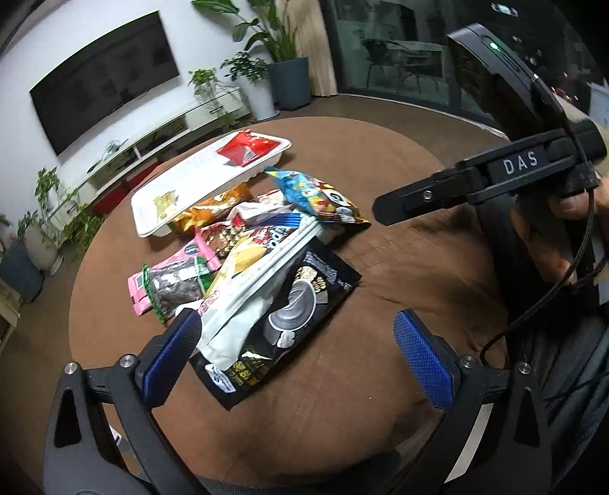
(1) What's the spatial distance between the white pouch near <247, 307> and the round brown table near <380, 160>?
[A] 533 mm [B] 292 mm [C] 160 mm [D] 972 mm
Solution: B
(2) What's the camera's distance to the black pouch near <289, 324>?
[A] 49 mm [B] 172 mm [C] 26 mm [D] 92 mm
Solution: B
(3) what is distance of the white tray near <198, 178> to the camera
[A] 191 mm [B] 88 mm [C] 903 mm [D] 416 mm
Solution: D
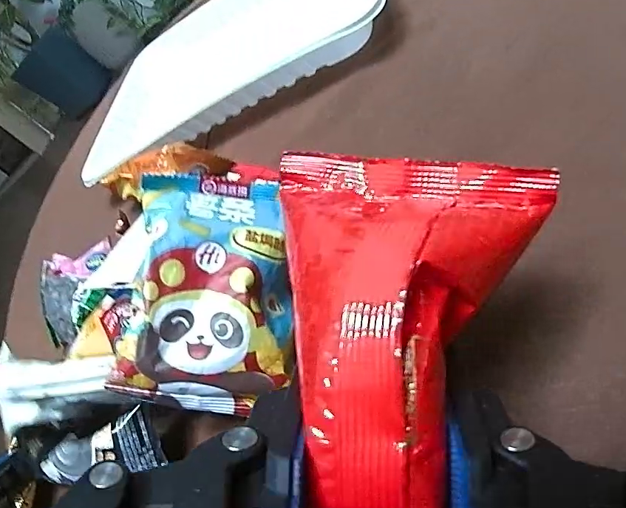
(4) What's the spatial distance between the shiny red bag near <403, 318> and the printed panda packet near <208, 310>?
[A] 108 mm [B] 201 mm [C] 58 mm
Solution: A
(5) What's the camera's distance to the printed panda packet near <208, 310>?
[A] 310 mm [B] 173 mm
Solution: B
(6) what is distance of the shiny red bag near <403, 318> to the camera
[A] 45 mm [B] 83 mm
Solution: B
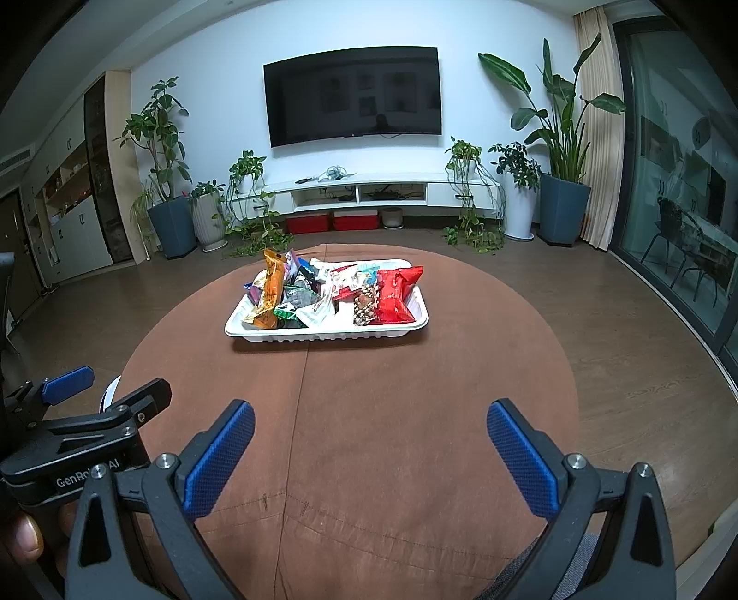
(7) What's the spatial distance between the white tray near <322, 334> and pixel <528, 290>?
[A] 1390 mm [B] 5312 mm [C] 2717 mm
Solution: A
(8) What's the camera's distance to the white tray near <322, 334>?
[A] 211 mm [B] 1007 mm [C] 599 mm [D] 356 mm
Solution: D
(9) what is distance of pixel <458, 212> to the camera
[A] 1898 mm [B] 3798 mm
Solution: A
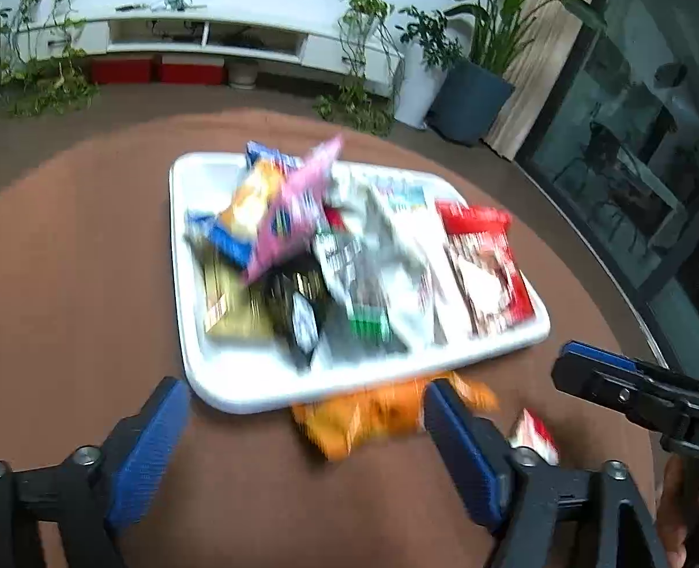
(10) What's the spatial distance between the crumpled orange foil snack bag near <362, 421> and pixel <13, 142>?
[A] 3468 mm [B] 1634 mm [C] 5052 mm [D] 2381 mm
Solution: B
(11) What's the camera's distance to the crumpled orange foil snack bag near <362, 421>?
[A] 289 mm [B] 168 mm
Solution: B
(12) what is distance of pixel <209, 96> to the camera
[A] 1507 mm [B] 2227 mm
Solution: A
